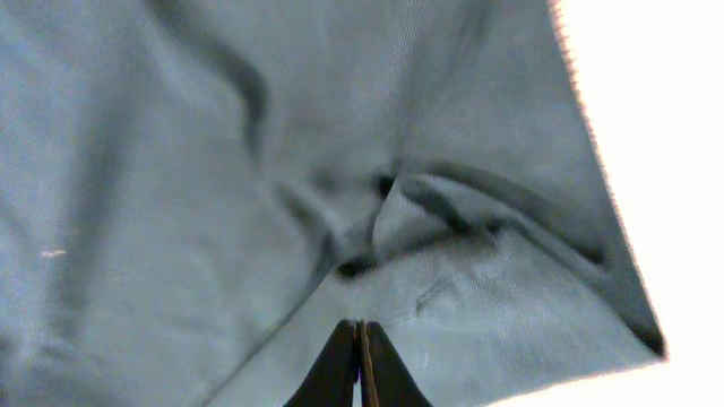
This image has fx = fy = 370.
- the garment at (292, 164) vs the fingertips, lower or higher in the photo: higher
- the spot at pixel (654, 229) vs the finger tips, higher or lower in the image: higher
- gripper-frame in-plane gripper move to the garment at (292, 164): 1.2 inches to the left, 0.7 inches up
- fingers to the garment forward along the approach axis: 3.4 inches
